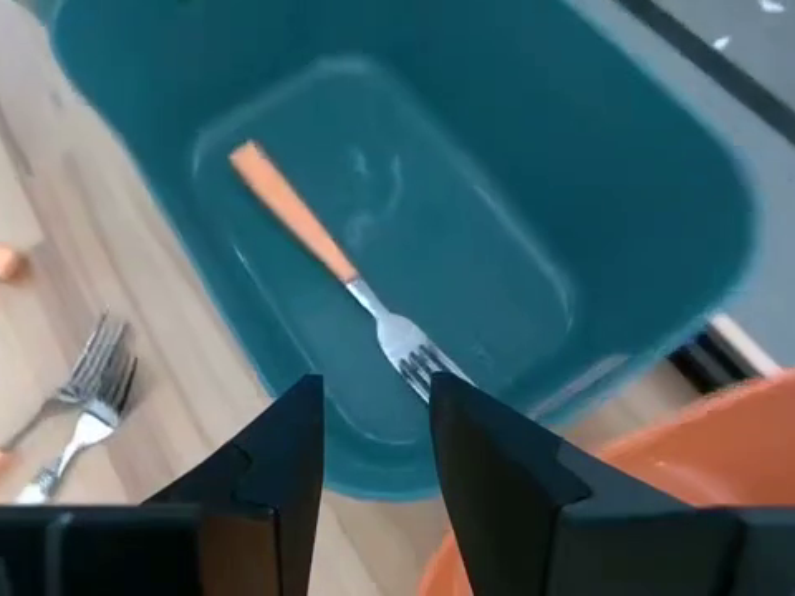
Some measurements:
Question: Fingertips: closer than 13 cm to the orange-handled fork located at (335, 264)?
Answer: no

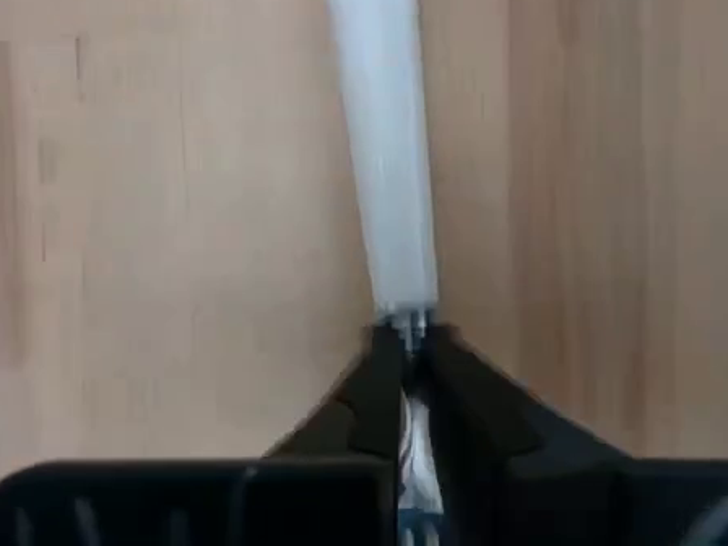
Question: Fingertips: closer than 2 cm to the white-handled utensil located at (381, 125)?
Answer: no

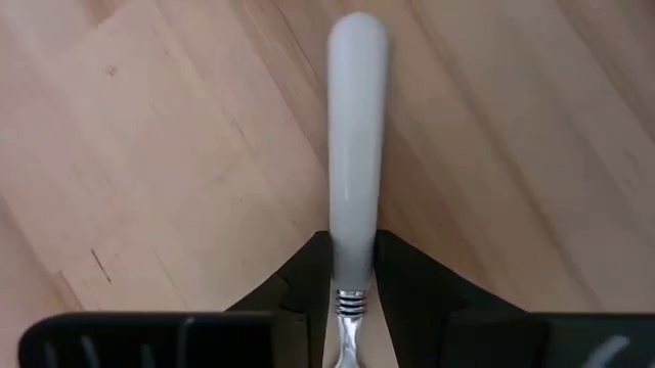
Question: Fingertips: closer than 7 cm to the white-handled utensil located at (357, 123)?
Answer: yes

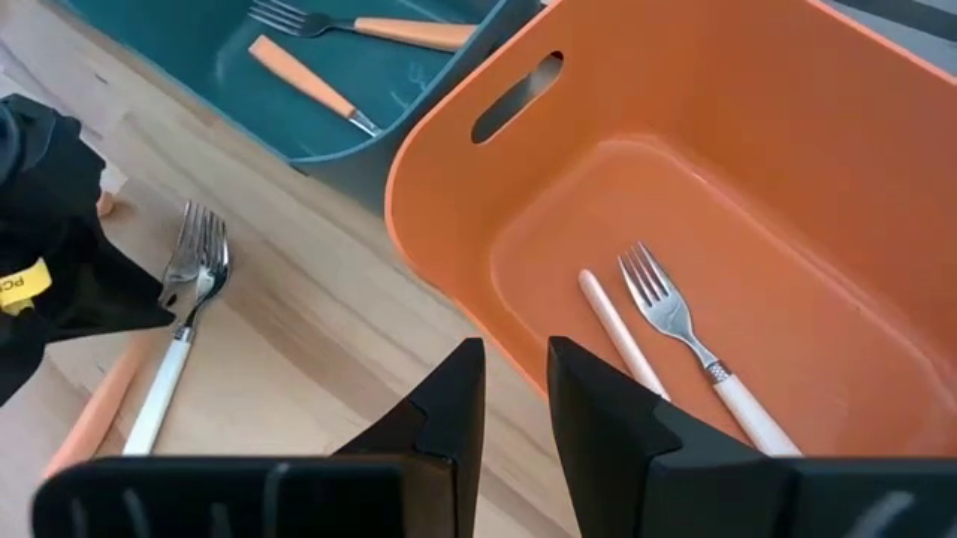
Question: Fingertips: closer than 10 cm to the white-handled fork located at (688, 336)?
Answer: no

